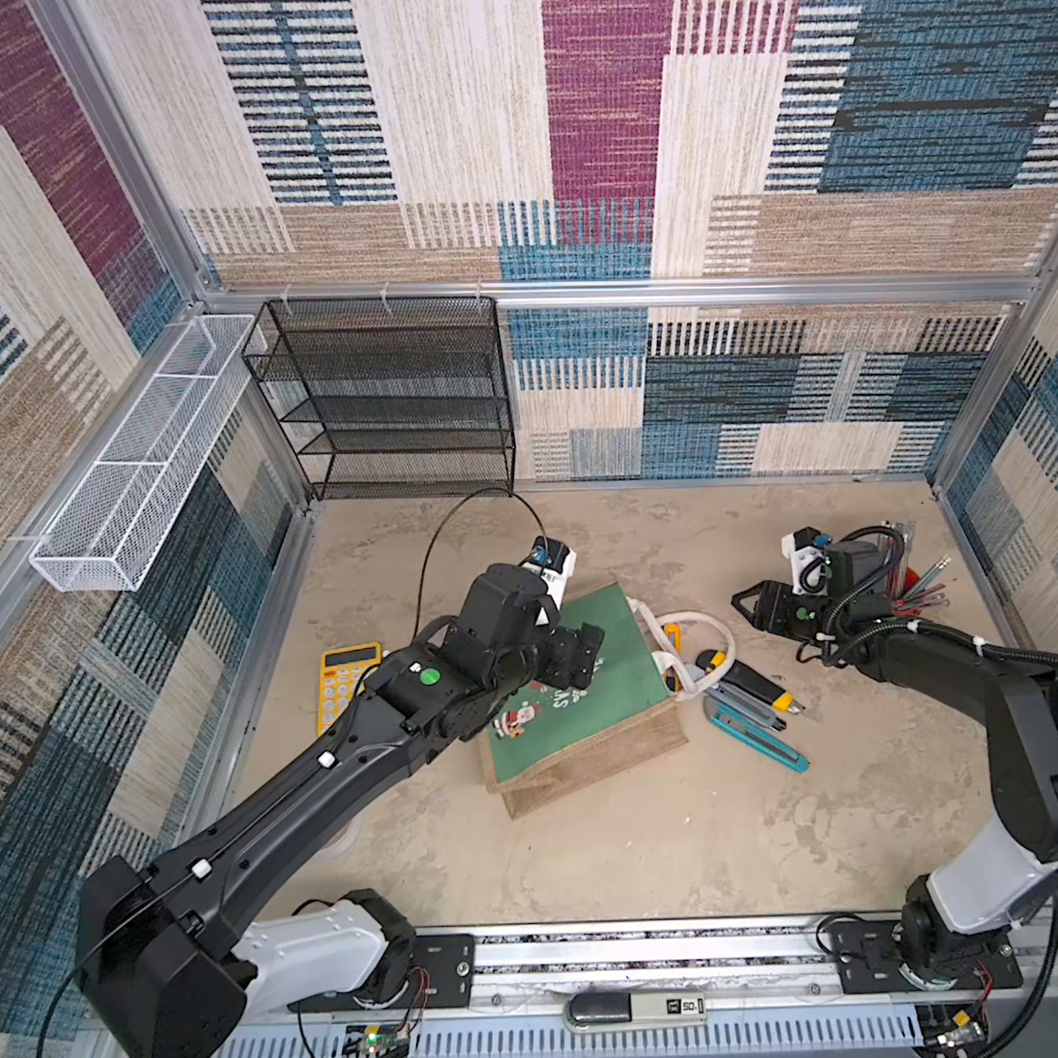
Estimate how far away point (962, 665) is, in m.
0.579
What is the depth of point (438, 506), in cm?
121.3
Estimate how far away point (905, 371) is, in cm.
110.7
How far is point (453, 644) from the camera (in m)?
0.575
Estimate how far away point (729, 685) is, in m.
0.962
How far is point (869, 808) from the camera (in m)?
0.863
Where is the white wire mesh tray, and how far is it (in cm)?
(214, 355), 93.7 cm
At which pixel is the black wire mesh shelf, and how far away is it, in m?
(371, 396), 1.114 m
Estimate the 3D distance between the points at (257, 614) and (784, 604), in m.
0.853
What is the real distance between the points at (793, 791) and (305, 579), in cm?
82.7
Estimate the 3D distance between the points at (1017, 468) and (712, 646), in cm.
56.1
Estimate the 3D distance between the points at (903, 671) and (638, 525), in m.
0.588
